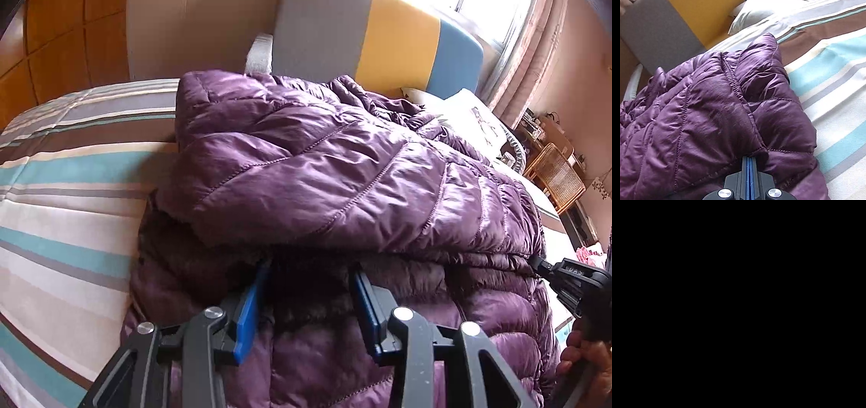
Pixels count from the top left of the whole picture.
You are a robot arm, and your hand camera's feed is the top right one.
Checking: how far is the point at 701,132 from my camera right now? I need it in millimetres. 116 millimetres
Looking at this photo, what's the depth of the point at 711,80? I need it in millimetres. 146 millimetres
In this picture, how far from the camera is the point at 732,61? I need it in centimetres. 18 centimetres
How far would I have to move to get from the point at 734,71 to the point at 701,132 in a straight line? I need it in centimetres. 8 centimetres
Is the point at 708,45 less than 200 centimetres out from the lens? Yes
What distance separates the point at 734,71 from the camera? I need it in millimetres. 168 millimetres
